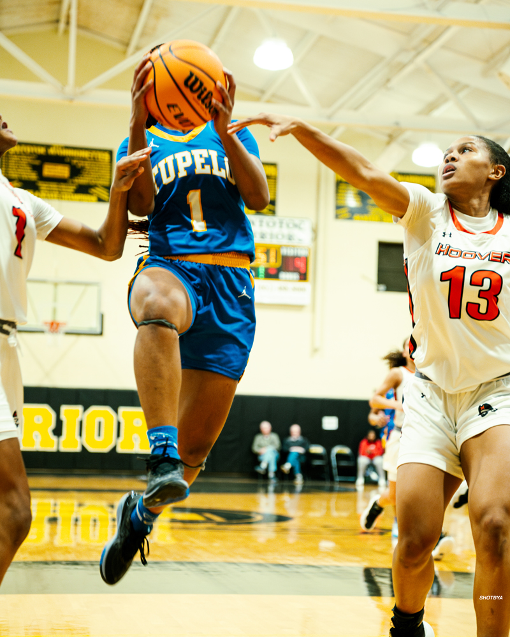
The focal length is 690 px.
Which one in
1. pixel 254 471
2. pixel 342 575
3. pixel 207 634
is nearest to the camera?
pixel 207 634

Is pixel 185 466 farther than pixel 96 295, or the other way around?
pixel 96 295

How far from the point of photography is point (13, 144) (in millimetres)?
2912

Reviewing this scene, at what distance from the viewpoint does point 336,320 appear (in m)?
16.4

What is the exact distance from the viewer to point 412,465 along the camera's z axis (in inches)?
114

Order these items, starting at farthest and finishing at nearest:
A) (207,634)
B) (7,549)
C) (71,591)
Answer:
1. (71,591)
2. (207,634)
3. (7,549)

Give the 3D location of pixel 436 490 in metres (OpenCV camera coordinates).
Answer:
(0.74, 0.70, 2.81)

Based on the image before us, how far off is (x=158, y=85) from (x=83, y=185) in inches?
524

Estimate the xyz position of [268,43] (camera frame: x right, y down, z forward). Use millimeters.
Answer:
(206, -4133, 10414)

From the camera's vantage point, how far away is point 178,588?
4.59 meters

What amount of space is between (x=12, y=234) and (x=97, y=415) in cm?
1273

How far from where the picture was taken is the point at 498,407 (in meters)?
2.82

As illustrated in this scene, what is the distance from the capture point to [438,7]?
9305mm

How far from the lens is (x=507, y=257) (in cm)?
298

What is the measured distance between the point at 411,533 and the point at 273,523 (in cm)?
546

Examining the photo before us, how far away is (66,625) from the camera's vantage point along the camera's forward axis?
142 inches

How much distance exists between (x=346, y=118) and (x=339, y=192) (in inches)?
129

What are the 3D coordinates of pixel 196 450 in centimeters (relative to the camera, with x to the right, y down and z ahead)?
(-26, 58, 307)

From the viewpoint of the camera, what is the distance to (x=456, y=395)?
9.77 ft

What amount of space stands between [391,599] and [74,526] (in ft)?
12.5

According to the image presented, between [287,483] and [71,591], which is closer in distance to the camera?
[71,591]

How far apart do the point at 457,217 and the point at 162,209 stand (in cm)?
133

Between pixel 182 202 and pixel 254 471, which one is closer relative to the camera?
pixel 182 202
